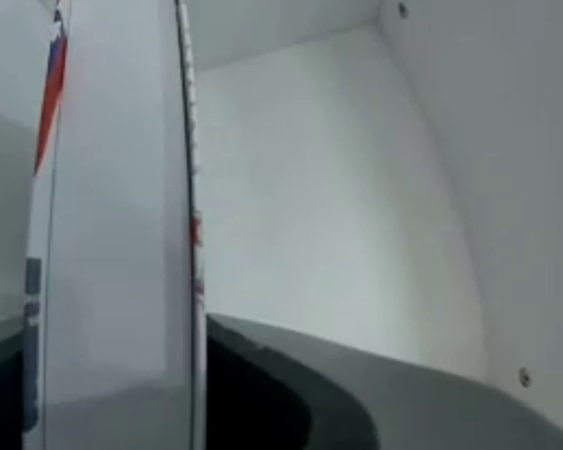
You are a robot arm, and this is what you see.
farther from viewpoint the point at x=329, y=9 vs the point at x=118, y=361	the point at x=329, y=9
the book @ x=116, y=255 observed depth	8 centimeters
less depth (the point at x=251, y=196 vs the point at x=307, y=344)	the point at x=307, y=344
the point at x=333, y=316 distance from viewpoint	30 centimeters
